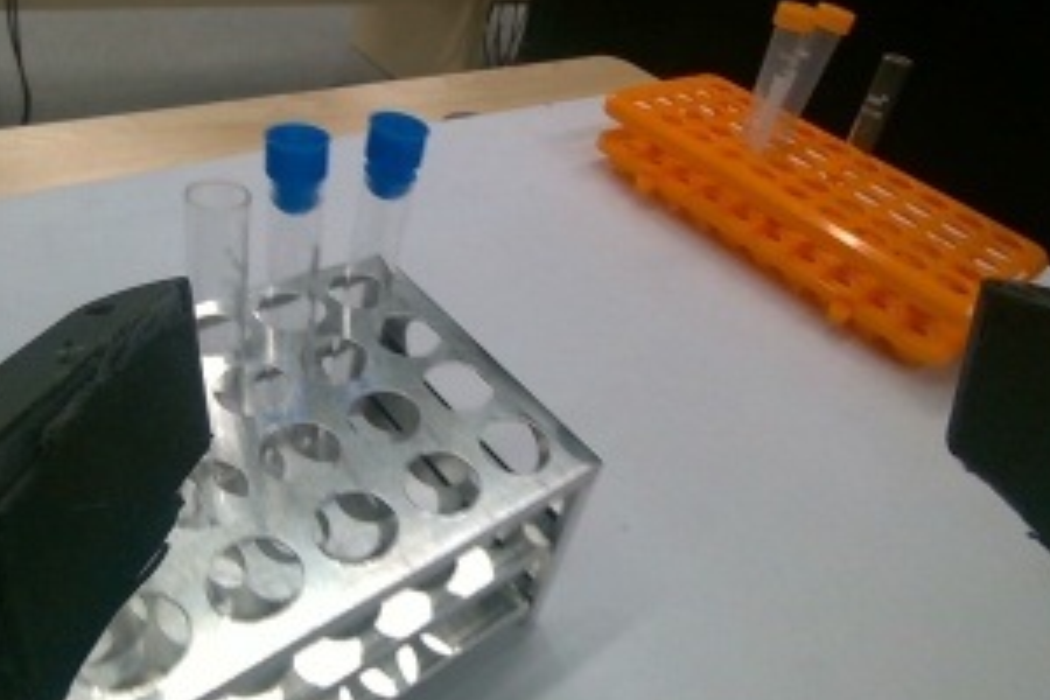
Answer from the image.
**Could you tell me the width of the blue cap near x=299, y=141 in mm? Roughly is fine.**
14 mm

**Next: the blue cap near x=299, y=141 or the orange rack near x=859, y=236, which is closer to the camera?
1) the orange rack 2) the blue cap**
2)

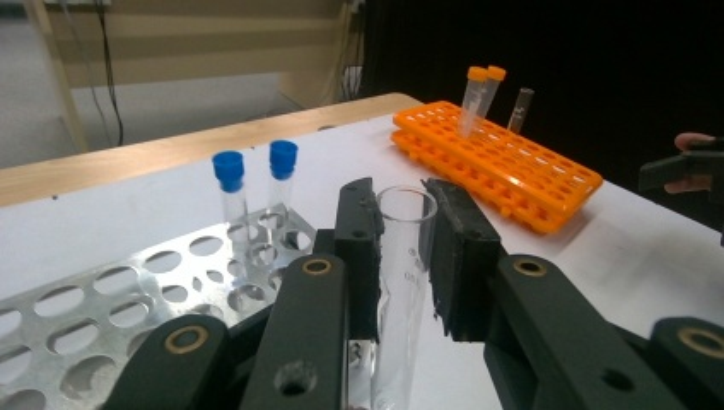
**Next: the orange rack near x=523, y=180 or the blue cap near x=227, y=159, which is closer to the camera?
1) the blue cap 2) the orange rack**
1)

